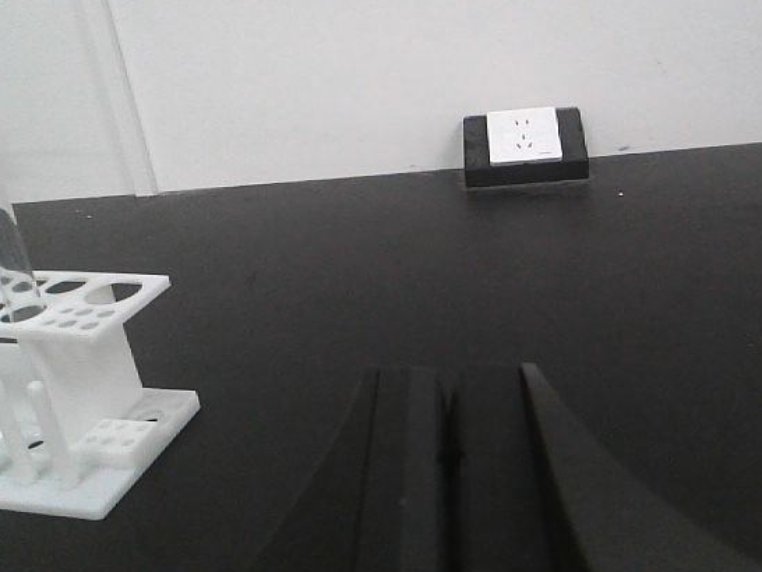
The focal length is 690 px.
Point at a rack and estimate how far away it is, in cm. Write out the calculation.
Position in the image: (69, 381)
Edges: (99, 272), (99, 519)
Apparent size = 519 - 272 = 247 px
Actual size ≈ 14.3 cm
Depth = focal length × actual size / apparent size = 690 × 14.3 / 247 = 39.9 cm
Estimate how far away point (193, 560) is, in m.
0.326
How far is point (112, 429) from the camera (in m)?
0.399
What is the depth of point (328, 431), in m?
0.406
